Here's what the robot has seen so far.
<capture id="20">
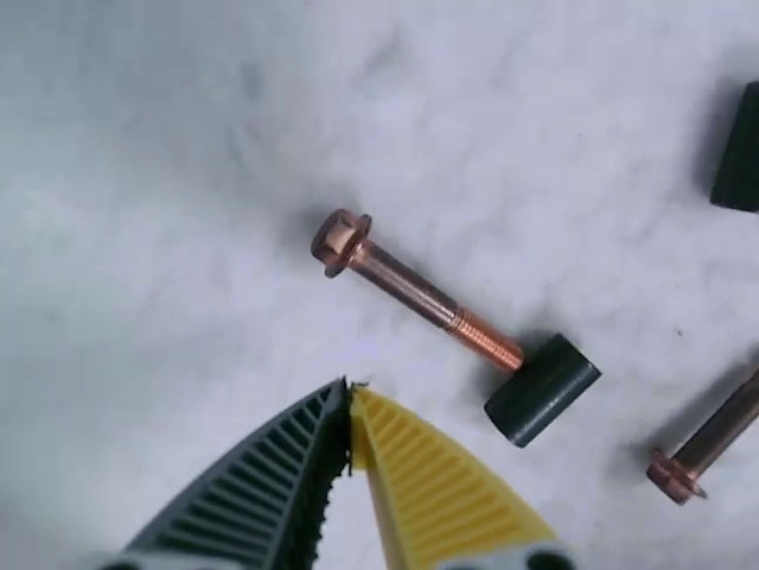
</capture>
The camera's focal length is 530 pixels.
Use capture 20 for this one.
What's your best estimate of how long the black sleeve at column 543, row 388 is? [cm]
3.4
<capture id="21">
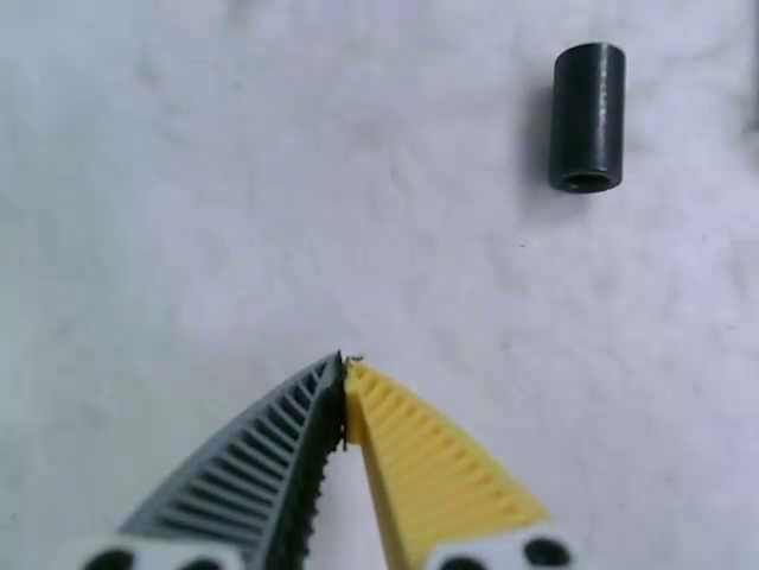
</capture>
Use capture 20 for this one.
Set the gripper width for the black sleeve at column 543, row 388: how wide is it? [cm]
1.8
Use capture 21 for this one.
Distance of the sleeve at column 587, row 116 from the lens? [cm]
13.2
